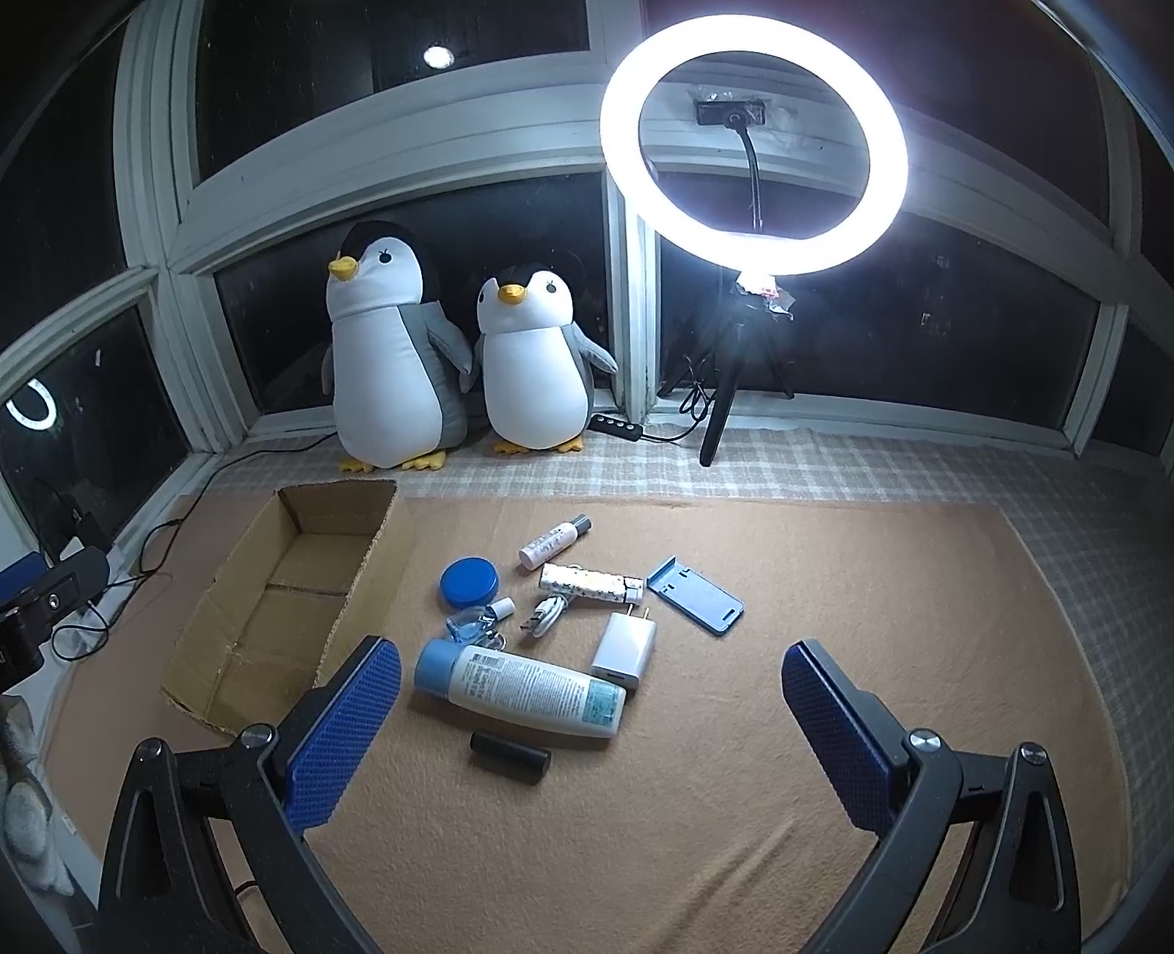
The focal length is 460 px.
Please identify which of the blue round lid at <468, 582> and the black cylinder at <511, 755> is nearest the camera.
The nearer one is the black cylinder.
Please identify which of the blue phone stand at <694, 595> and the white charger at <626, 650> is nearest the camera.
The nearer one is the white charger.
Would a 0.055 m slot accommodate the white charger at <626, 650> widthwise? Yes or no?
yes
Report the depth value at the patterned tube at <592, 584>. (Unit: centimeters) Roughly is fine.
Roughly 35 cm from the viewpoint.
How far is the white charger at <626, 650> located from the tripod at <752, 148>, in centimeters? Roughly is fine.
I'd say 44 cm.
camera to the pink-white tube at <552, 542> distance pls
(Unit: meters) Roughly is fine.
0.39 m, roughly.
